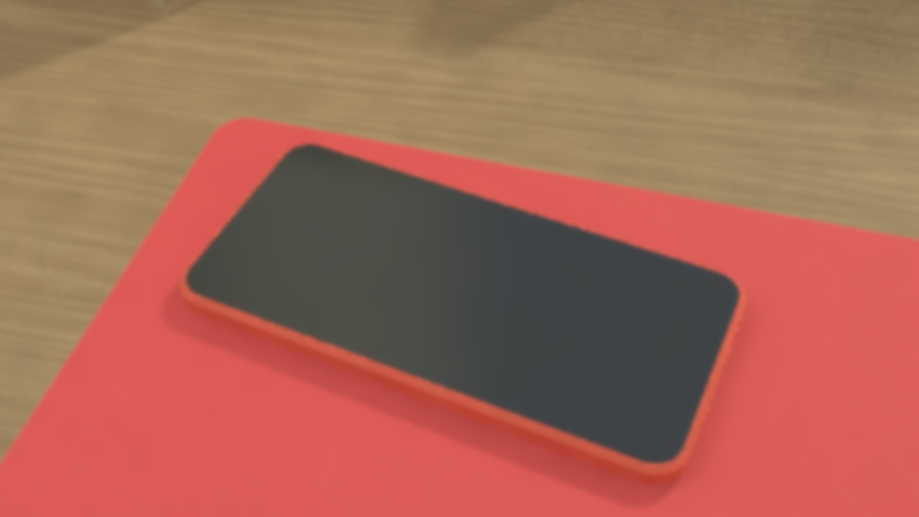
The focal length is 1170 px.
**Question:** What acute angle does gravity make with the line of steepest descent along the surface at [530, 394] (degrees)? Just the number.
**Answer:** 90

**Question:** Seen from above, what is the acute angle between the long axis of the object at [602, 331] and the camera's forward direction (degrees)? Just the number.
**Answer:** 65

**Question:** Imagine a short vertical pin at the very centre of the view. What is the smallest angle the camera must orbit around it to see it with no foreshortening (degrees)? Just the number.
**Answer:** 48

